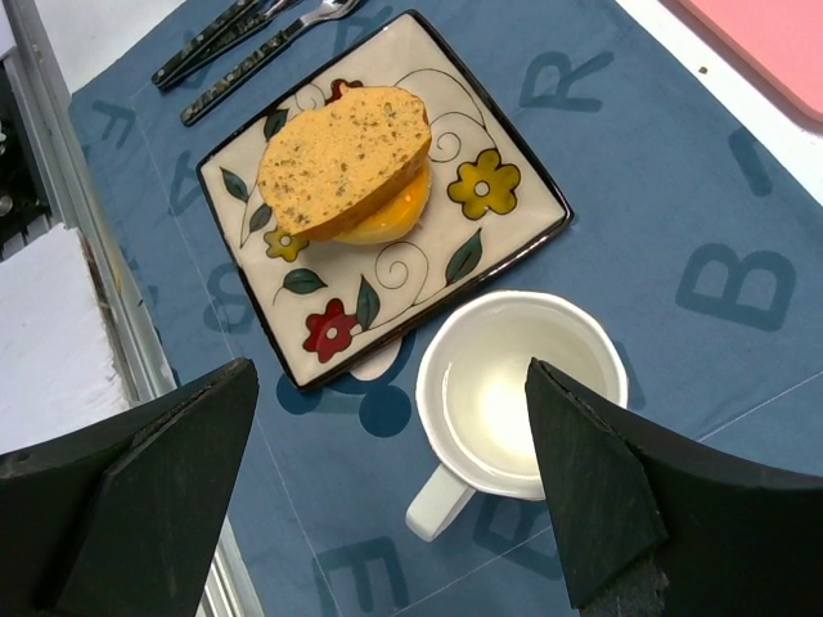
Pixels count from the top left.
**Question:** What's the z-distance of the white mug from the camera? Use a full sentence.
**Answer:** The estimated depth of the white mug from the camera is 22.5 cm.

**Question:** The bread at (343,157) from the pink tray at (776,32), distance? Use a full sentence.
**Answer:** The real-world distance between the bread at (343,157) and the pink tray at (776,32) is approximately 28.0 cm.

**Question:** Give the true size of the bread along its longest axis. Use a full sentence.
**Answer:** Based on the photo, the length of the bread is estimated at 10.6 cm.

**Question:** Give me the direct distance from the plate at (332,301) to the white mug at (472,410). Use a full sentence.
**Answer:** The plate at (332,301) and the white mug at (472,410) sit about 15.5 cm from each other.

**Question:** Width of the plate please. Use a full sentence.
**Answer:** The plate has a width of 21.5 cm.

**Question:** Estimate depth: the plate. Use a full sentence.
**Answer:** In camera coordinates, the plate has a depth of 34.6 cm.

